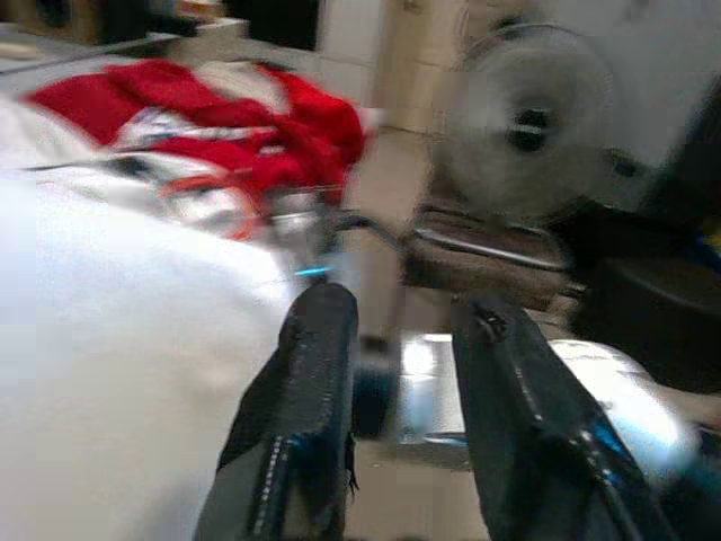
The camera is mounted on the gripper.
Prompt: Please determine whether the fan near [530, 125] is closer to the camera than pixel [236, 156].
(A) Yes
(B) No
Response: (B) No

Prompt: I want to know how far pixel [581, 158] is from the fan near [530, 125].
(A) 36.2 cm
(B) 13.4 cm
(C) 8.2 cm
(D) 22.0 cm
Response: (B) 13.4 cm

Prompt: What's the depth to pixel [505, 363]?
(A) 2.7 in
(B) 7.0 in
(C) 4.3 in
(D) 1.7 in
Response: (A) 2.7 in

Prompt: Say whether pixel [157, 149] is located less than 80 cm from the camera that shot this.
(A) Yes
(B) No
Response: (A) Yes

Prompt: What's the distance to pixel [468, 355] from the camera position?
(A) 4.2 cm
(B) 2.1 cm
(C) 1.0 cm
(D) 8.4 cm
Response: (D) 8.4 cm

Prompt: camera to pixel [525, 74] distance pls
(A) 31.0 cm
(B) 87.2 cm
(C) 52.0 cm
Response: (B) 87.2 cm

